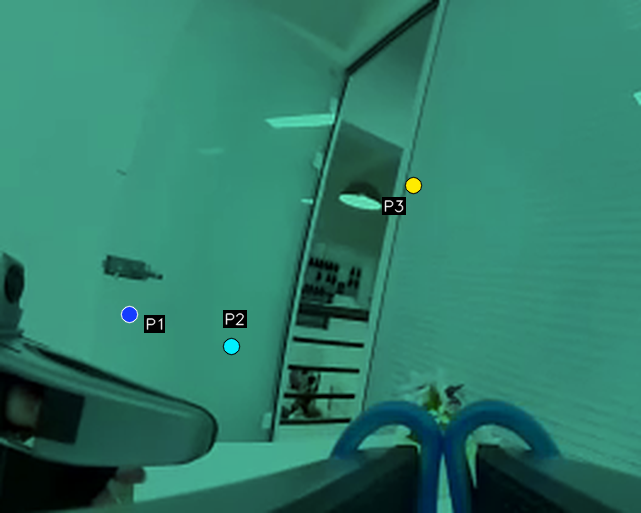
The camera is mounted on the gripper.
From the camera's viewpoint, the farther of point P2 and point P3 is point P2.
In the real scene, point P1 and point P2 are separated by 0.53 metres, point to point.
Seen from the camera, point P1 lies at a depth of 1.66 metres.
